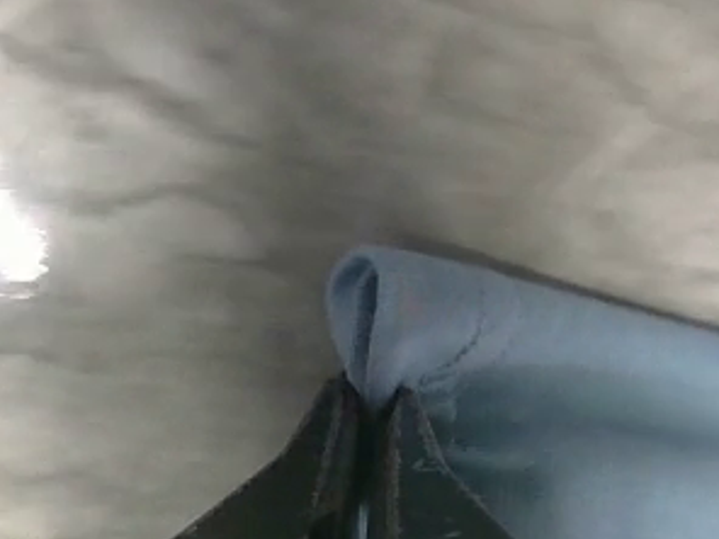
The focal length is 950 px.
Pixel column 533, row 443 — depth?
approx. 16.5 cm
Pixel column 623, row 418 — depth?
approx. 16.5 cm
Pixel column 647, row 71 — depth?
approx. 14.4 cm
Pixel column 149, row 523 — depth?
approx. 15.7 cm
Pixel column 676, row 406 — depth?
approx. 16.5 cm
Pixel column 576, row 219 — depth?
approx. 15.1 cm
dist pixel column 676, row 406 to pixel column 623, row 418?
approx. 1.0 cm
